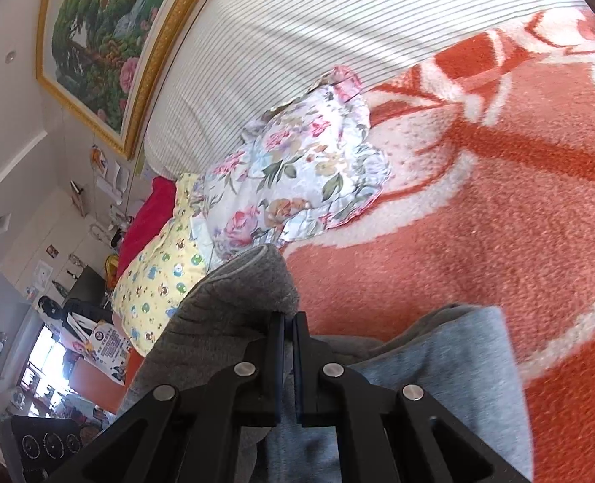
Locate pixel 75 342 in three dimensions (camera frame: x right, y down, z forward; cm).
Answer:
(-155.2, 69.8, 121.6)

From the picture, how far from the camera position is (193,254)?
1.911ft

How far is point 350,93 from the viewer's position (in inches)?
16.17

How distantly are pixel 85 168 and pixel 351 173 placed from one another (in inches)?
82.79

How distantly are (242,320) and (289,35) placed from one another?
46.7 cm

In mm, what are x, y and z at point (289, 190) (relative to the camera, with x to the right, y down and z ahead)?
(-13, -80, 405)

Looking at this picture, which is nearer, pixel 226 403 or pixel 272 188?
pixel 226 403

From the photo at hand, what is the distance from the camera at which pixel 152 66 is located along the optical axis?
70.3 cm

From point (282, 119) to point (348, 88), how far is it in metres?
0.137

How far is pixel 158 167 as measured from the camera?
744mm

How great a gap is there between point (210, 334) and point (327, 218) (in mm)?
283

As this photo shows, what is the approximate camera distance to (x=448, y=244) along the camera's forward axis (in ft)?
0.688

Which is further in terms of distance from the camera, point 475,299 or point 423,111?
point 423,111

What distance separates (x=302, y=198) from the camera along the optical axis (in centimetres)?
40.1

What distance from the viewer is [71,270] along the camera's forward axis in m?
1.946

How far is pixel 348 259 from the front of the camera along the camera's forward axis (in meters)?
0.300

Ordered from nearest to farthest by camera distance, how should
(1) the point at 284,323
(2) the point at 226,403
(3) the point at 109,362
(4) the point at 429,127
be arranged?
(2) the point at 226,403
(1) the point at 284,323
(4) the point at 429,127
(3) the point at 109,362

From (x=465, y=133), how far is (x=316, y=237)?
25.2 centimetres

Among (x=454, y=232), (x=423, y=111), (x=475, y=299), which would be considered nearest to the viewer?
(x=475, y=299)

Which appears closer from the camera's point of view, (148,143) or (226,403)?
(226,403)

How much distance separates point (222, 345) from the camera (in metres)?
0.124

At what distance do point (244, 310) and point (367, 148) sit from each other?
0.355 m

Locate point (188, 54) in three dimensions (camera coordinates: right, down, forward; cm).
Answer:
(-23.8, -42.6, 43.6)
